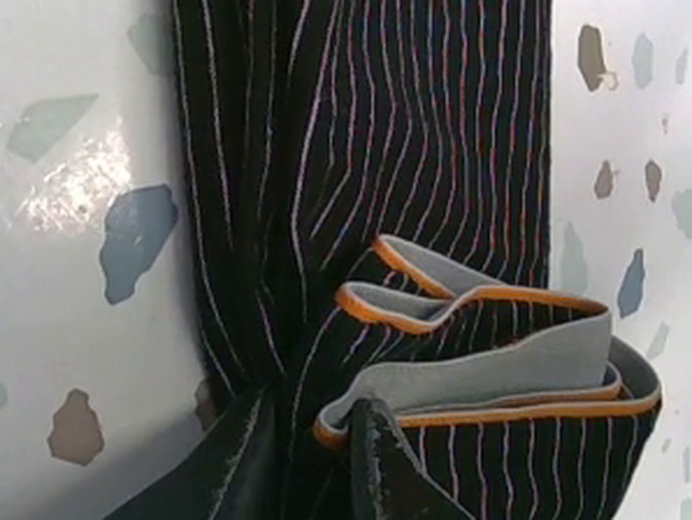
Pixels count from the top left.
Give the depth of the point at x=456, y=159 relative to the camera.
6.8 inches
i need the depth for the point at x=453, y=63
6.8 inches
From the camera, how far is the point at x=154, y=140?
5.6 inches
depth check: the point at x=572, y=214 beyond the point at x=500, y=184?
yes
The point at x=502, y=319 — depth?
6.4 inches
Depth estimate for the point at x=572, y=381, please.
6.4 inches
